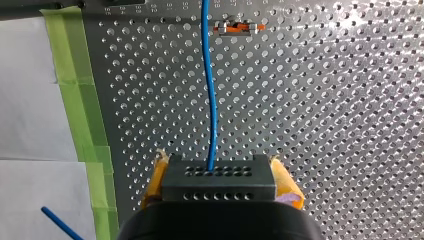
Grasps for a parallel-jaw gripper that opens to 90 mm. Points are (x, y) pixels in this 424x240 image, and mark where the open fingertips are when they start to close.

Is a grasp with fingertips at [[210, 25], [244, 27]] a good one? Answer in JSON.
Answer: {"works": false, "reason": "finger_hits_object"}

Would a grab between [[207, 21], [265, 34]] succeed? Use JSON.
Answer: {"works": true}

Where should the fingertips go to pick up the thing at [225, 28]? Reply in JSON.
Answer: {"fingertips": [[236, 44], [237, 8]]}

